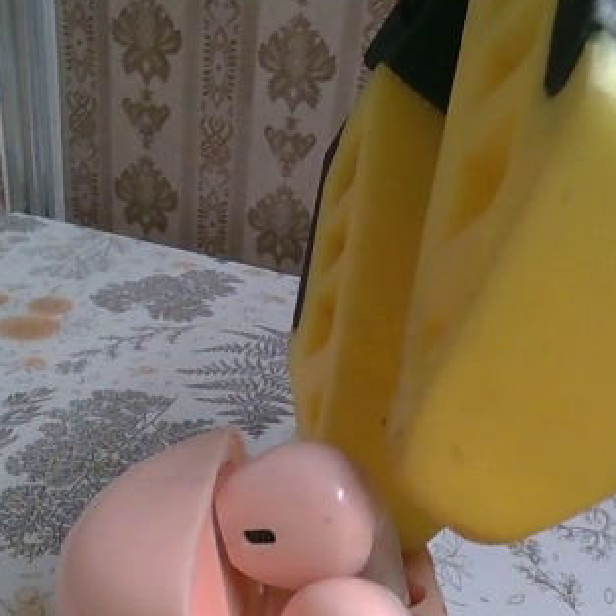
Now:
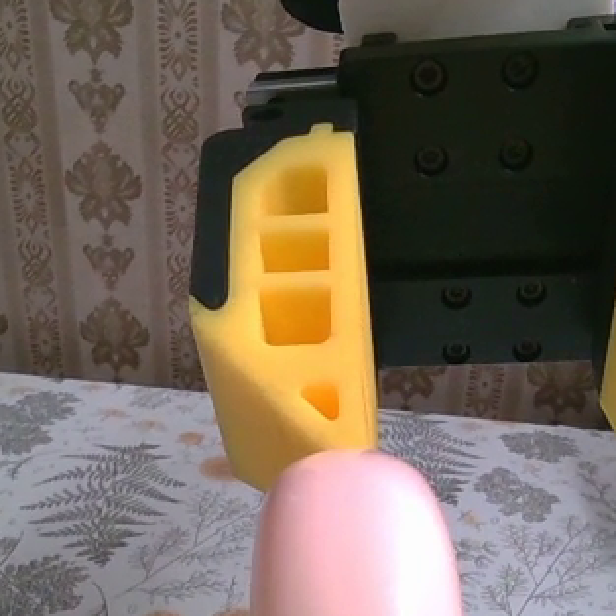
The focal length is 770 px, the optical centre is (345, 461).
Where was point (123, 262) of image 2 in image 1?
[302, 149]
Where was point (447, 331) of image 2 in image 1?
moved
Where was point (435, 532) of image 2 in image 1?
moved
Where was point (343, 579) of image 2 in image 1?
moved
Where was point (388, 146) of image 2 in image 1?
moved
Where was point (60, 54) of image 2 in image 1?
out of view
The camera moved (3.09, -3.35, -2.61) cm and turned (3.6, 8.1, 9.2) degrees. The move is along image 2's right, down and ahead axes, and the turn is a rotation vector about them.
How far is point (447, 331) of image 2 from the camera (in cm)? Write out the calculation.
Match in image 1: it moved, so can't triangulate
Depth ≈ 17.0 cm
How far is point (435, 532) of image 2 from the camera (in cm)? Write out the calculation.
Match in image 1: it moved, so can't triangulate
Depth ≈ 7.3 cm
